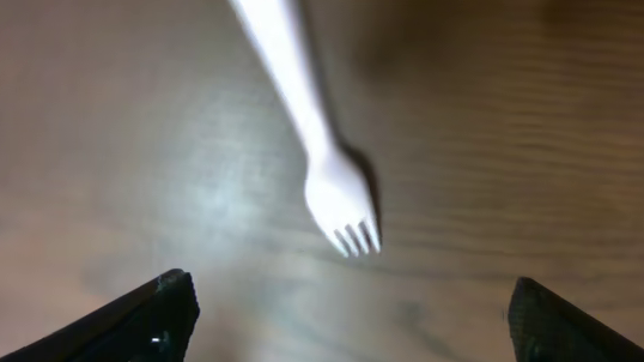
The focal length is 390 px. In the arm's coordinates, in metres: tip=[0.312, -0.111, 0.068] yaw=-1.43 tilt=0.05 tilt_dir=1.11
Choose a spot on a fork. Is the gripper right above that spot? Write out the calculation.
Fork: pixel (315, 154)
Going straight down, the gripper lands at: (356, 172)
Gap right in the picture ~ -0.017 m
Gap up in the picture ~ 0.008 m
Picture right, in the arm's axes = (cos(yaw), sin(yaw)) = (cos(-1.43), sin(-1.43)) = (0.140, -0.990)
Picture up, in the arm's axes = (-sin(yaw), cos(yaw)) = (0.990, 0.140)
Move = gap right * picture right + gap up * picture up = -0.017 * (0.140, -0.990) + 0.008 * (0.990, 0.140) = (0.006, 0.018) m
New position = tip + move = (0.312, -0.111) + (0.006, 0.018) = (0.318, -0.093) m
Distance to move = sqrt(0.006**2 + 0.018**2) = 0.019 m
Lined up (within 0.02 m)? 0.019 < 0.02, so yes
